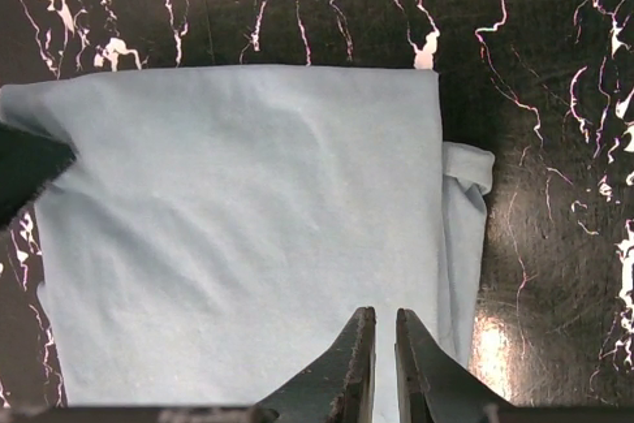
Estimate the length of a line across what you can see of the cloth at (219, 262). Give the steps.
True size ≈ 25.9 cm
Endpoints: (43, 256), (478, 271)
Size in pixels = √((478 − 43)² + (271 − 256)²) = 435 px
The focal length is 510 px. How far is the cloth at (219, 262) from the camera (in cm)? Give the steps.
Distance = focal length × true size ÷ size in pixels = 510 × 25.9 ÷ 435 = 30.4 cm
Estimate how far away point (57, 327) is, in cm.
31.2
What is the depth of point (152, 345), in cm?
30.6
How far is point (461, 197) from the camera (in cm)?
28.1
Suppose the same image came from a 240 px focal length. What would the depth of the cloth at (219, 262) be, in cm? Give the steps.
Distance = focal length × true size ÷ size in pixels = 240 × 25.9 ÷ 435 = 14.3 cm
